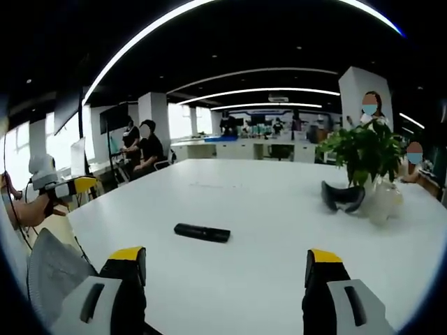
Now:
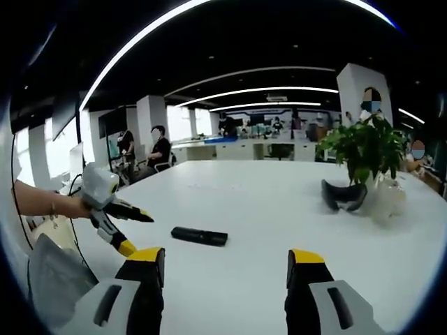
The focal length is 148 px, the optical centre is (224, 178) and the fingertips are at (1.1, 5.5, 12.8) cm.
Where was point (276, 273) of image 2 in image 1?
[280, 271]
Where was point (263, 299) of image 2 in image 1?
[267, 295]
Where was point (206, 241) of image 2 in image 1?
[209, 237]
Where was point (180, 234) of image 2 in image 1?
[183, 230]
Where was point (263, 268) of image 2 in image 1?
[266, 265]
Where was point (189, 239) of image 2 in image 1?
[192, 235]
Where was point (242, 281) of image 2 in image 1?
[245, 277]
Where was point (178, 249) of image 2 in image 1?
[181, 245]
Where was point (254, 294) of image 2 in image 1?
[258, 291]
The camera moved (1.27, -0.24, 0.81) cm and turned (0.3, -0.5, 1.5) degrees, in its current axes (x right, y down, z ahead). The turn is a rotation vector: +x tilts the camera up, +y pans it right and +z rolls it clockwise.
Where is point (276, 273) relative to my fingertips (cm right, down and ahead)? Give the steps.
Same point in image 1: (280, 271)
Lens distortion: too large to triangulate
Depth ≈ 22.2 cm
Right of the camera ≈ 9.8 cm
Down from the camera ≈ 17.7 cm
Offset = (right, down, depth) - fingertips = (9.8, 17.7, 22.2) - (1.1, 5.5, 12.8) = (8.7, 12.2, 9.4) cm
Between the fingers? no
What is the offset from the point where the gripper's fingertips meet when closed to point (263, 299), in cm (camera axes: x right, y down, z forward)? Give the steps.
Same point in image 1: (267, 295)
Lens distortion: too large to triangulate
Depth ≈ 17.4 cm
Right of the camera ≈ 6.3 cm
Down from the camera ≈ 19.6 cm
Offset = (right, down, depth) - fingertips = (6.3, 19.6, 17.4) - (1.1, 5.5, 12.8) = (5.2, 14.1, 4.6) cm
Between the fingers? no
